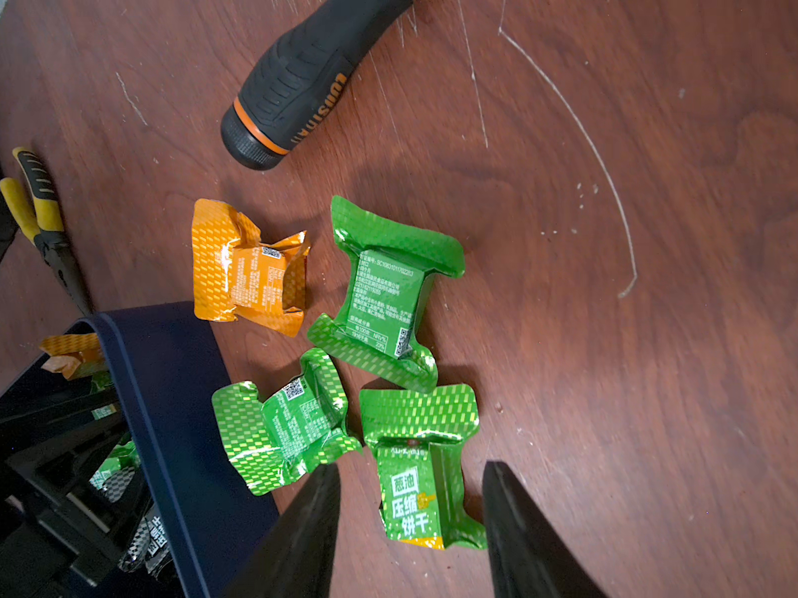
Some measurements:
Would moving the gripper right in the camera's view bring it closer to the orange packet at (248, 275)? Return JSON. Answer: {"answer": "no"}
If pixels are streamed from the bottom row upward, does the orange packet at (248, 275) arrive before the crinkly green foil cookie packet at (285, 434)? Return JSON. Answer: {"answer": "no"}
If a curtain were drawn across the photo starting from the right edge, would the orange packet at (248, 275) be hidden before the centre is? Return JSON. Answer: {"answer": "no"}
